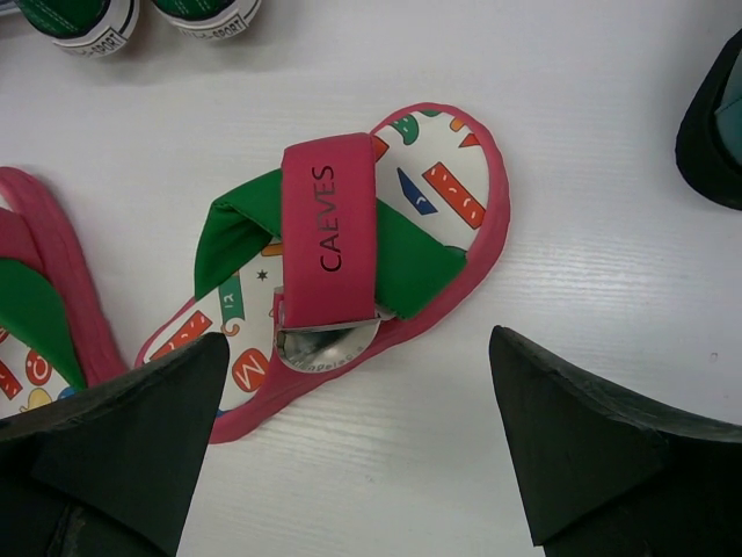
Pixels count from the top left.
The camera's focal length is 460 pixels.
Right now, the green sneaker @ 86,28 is 27.0 cm from the gripper tips.
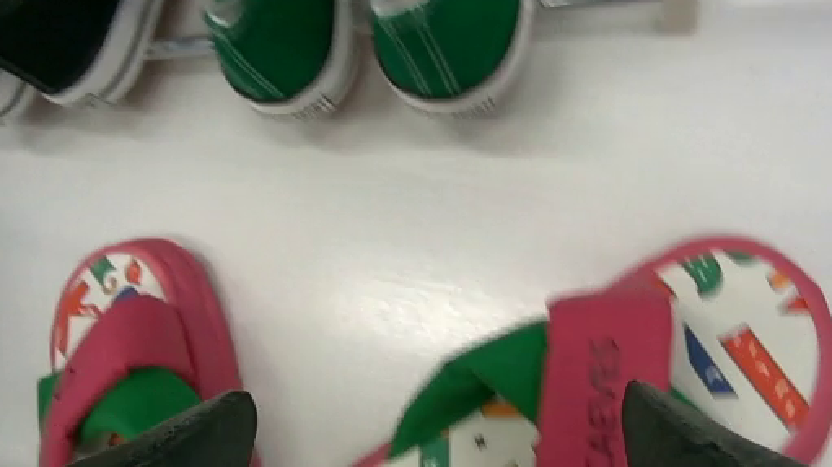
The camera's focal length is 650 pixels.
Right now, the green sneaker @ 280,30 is 21.1 cm from the gripper tips.
